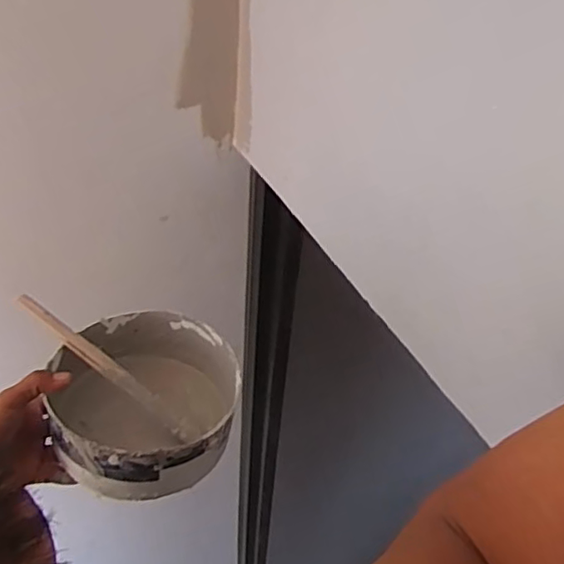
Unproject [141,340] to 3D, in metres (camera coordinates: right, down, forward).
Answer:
(-0.153, 0.064, 0.651)

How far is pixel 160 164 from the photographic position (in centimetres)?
77.2

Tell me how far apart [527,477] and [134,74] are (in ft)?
1.943

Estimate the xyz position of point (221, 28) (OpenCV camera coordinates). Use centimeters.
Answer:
(-7.0, -29.3, 69.0)

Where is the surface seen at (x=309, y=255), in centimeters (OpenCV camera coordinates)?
(4.0, -3.8, 86.3)

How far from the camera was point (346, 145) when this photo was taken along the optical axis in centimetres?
58.1

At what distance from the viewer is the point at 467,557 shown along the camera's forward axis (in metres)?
0.291

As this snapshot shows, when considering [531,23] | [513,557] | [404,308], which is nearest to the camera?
[513,557]

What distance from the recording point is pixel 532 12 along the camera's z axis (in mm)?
374

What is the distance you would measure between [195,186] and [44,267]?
233mm

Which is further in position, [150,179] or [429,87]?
[150,179]

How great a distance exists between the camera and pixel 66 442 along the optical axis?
0.525 meters

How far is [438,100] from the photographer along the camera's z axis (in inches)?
18.23

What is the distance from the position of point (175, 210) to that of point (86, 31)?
259 mm

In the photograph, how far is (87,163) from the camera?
0.745m

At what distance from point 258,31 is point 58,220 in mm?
350

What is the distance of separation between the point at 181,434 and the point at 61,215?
35.9 centimetres

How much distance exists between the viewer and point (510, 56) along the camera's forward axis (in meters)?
0.398

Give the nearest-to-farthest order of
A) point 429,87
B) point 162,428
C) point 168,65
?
point 429,87, point 162,428, point 168,65

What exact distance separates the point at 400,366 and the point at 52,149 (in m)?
0.527

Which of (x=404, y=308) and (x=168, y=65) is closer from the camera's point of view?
(x=404, y=308)

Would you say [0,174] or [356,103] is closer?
[356,103]

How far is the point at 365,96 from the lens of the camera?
552mm
